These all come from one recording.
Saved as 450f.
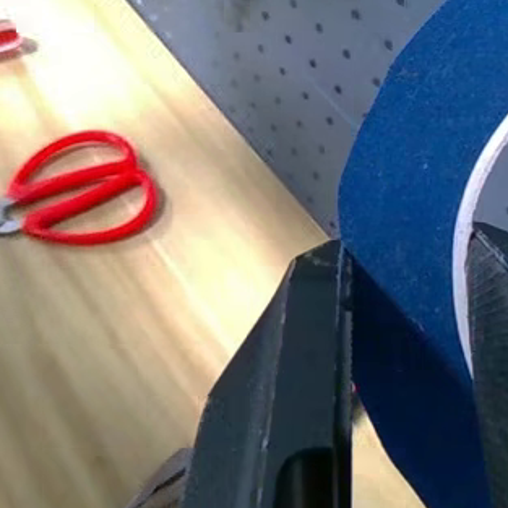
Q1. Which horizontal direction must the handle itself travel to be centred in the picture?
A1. right

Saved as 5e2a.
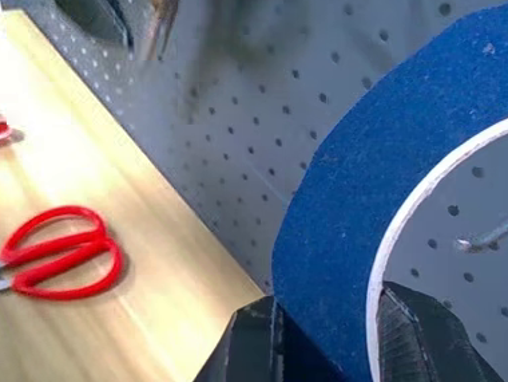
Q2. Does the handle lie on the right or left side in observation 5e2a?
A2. left

